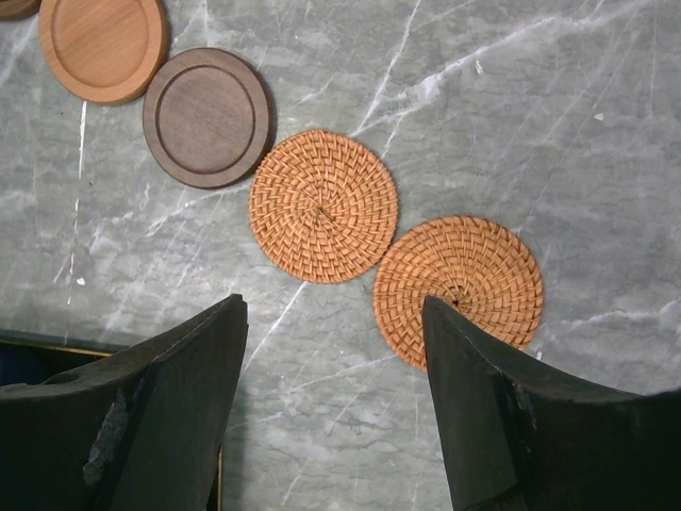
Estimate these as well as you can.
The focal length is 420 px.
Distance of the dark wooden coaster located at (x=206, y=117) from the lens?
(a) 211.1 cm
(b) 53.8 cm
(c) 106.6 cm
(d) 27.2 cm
(d)
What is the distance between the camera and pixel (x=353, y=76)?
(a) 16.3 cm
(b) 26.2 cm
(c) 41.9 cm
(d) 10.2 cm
(b)
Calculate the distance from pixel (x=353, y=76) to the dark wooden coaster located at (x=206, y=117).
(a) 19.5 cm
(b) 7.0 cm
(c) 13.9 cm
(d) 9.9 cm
(d)
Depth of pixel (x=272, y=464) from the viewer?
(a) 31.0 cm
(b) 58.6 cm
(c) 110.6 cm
(a)
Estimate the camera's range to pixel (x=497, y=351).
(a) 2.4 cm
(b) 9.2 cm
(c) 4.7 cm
(b)
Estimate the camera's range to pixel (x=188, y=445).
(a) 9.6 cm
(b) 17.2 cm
(a)
